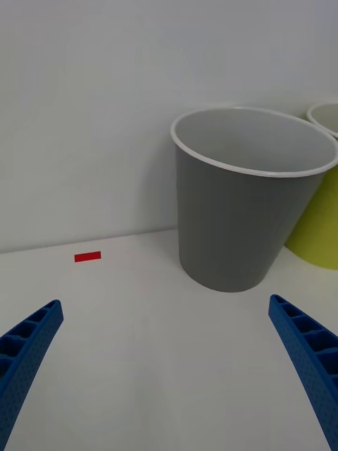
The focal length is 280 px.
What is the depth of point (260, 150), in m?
0.446
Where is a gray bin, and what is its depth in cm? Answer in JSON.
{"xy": [251, 204], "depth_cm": 31.7}
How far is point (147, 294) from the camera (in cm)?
44.1
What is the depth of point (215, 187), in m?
0.317
